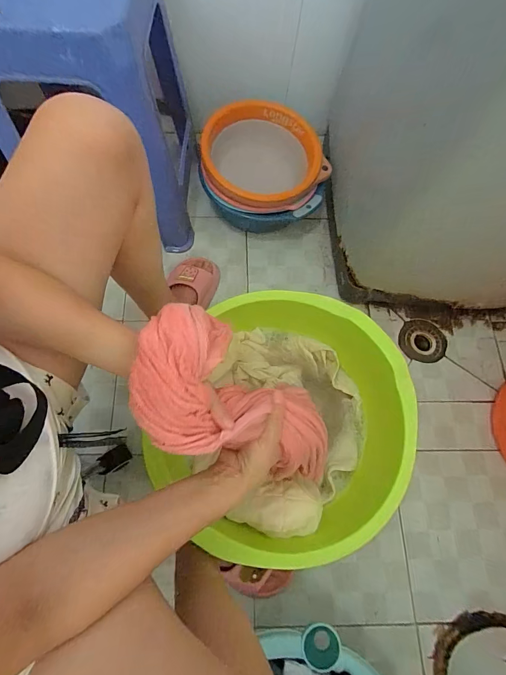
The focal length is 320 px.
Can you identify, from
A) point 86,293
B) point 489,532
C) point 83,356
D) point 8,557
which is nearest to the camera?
point 8,557

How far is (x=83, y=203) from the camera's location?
356 mm

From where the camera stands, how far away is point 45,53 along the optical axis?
1.420ft

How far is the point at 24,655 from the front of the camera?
9.16 inches

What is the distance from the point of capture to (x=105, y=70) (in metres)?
0.46

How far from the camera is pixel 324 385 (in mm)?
684

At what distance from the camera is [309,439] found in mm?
420

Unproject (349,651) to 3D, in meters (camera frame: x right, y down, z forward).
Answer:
(0.135, 0.449, 0.474)

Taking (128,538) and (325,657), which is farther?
(325,657)

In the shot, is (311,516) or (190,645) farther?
(311,516)

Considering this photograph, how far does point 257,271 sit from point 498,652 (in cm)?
84.9

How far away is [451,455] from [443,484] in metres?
0.07

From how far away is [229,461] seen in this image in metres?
0.40

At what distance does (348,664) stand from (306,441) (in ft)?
1.09

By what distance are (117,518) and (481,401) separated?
29.48 inches

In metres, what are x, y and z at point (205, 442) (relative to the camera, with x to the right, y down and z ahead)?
(-0.052, 0.113, 0.346)

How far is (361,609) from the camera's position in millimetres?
597

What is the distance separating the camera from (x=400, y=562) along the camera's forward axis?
61.5 centimetres

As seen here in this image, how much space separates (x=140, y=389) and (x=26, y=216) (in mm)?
228

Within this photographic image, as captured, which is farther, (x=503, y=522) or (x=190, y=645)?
(x=503, y=522)

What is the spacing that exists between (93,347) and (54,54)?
1.408 ft

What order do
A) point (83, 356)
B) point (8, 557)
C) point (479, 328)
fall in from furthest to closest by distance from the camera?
1. point (479, 328)
2. point (83, 356)
3. point (8, 557)

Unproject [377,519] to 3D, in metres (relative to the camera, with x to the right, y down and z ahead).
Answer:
(0.188, 0.278, 0.507)
